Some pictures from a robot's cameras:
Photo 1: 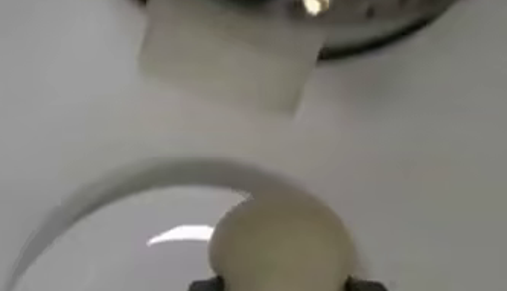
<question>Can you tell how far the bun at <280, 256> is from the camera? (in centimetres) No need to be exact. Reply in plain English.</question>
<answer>Maybe 22 cm.</answer>
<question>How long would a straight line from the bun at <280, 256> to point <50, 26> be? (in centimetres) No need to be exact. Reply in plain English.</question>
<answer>31 cm</answer>
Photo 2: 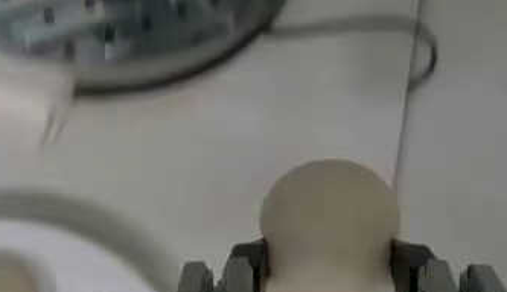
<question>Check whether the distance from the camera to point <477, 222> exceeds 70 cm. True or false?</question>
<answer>False.</answer>
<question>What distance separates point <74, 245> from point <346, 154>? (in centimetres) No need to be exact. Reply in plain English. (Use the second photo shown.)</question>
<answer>About 27 cm.</answer>
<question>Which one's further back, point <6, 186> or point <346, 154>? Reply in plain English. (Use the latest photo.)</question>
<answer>Looks like point <346, 154>.</answer>
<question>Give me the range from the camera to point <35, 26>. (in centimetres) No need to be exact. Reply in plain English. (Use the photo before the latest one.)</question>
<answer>That's 42 cm.</answer>
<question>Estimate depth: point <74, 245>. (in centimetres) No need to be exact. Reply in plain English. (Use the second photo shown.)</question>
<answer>About 45 cm.</answer>
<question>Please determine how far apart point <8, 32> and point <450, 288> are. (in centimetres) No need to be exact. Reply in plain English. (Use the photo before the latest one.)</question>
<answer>About 45 cm apart.</answer>
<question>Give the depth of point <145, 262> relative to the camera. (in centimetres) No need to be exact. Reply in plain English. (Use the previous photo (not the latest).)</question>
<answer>I'd say 41 cm.</answer>
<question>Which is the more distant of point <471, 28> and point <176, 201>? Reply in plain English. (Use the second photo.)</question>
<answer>Point <471, 28>, it's more distant.</answer>
